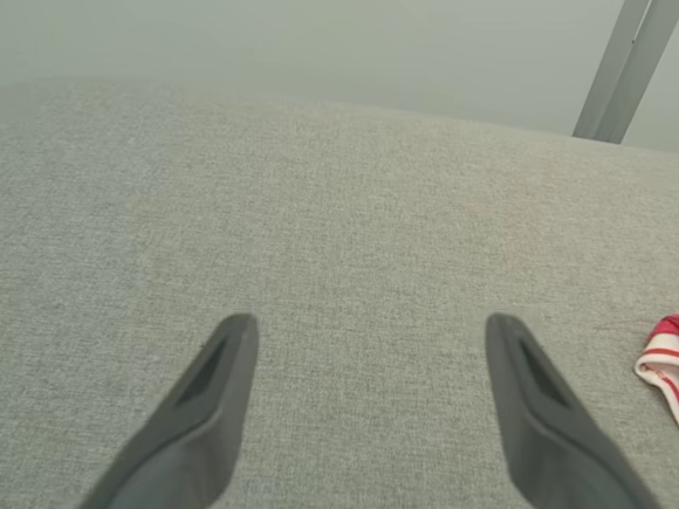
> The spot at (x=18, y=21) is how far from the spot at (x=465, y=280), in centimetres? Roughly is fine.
roughly 72 cm
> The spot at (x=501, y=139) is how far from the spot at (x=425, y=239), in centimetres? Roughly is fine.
roughly 18 cm
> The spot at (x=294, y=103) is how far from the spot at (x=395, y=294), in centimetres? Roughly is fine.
roughly 24 cm
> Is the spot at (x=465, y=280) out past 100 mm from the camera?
yes
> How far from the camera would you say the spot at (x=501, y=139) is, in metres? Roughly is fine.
roughly 0.44 m
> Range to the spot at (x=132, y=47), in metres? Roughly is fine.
roughly 0.75 m
